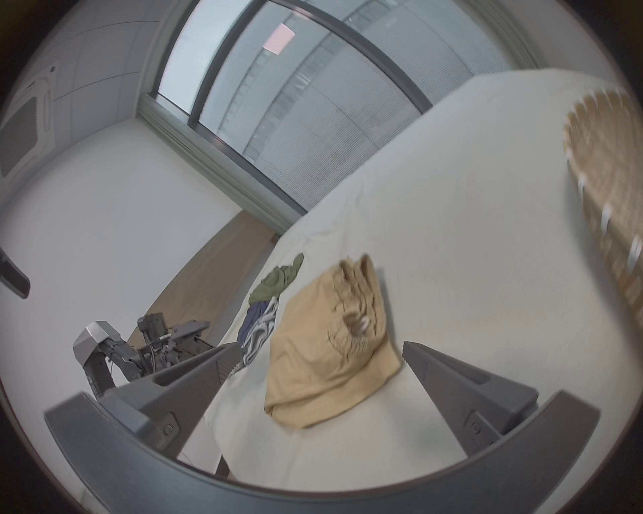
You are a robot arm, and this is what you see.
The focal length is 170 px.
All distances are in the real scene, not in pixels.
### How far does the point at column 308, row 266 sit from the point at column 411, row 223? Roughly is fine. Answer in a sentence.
In the real scene, the point at column 411, row 223 and the point at column 308, row 266 are separated by 0.35 m, point to point.

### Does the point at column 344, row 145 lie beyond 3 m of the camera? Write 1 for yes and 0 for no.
0

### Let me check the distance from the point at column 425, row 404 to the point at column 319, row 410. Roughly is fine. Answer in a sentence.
The estimated distance from the point at column 319, row 410 to the point at column 425, row 404 is 0.13 m.

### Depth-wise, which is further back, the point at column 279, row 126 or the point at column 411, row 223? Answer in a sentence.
Of the two, the point at column 279, row 126 and the point at column 411, row 223, the farther is the point at column 279, row 126.

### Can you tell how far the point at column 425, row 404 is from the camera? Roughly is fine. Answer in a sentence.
The point at column 425, row 404 has a depth from the camera of 0.10 m.

